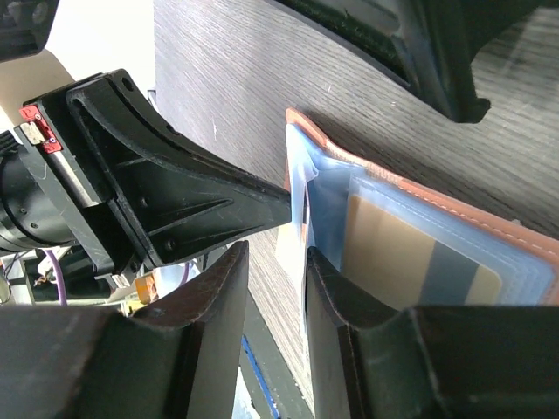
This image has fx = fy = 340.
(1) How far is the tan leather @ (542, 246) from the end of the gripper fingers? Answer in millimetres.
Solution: Close to 94 mm.
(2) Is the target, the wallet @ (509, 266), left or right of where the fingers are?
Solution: Easy: right.
